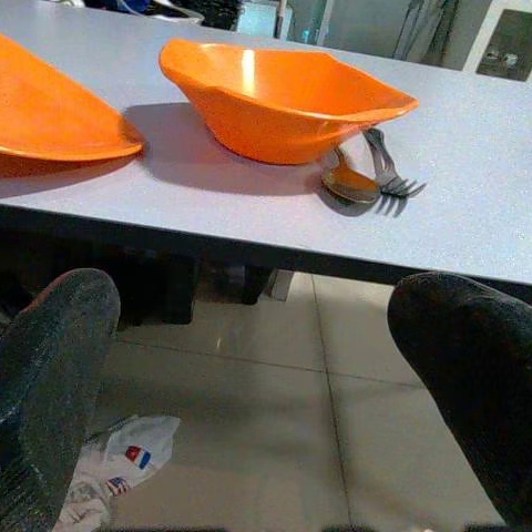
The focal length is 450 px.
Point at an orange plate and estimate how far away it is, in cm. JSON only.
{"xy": [259, 85], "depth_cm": 38.0}
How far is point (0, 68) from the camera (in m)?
0.328
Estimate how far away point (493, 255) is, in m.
0.263
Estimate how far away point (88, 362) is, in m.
0.082
